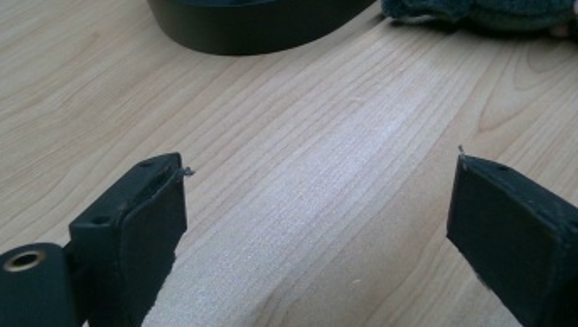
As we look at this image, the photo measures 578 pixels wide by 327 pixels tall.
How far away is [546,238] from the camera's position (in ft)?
0.214

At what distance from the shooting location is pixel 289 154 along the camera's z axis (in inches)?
6.37

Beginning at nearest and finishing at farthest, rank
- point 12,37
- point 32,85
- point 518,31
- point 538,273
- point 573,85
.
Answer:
1. point 538,273
2. point 573,85
3. point 518,31
4. point 32,85
5. point 12,37

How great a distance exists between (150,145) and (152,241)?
0.106m

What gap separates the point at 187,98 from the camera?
190 millimetres

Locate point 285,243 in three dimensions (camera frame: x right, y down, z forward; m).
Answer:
(-0.001, 0.030, 0.139)

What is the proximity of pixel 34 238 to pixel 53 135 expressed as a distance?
5.9 centimetres

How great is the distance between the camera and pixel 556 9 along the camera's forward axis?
0.156 m

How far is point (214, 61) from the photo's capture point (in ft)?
0.667

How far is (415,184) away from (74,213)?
14.6 centimetres

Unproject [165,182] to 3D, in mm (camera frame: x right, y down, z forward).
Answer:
(-29, 5, 85)

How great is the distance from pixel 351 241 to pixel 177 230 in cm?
6.9

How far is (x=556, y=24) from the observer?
16.7 cm

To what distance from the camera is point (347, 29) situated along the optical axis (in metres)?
0.204

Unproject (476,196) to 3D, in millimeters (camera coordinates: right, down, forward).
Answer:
(42, 7, 84)

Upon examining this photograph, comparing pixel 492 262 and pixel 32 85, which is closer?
pixel 492 262

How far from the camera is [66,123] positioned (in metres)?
0.191

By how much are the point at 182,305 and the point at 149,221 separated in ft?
0.221

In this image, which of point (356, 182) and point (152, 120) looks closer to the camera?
point (356, 182)

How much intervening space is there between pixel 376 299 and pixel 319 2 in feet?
0.474

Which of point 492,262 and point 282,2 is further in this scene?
point 282,2

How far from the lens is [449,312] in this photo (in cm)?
12.0

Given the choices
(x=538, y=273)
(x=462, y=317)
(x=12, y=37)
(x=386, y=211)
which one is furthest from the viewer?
(x=12, y=37)
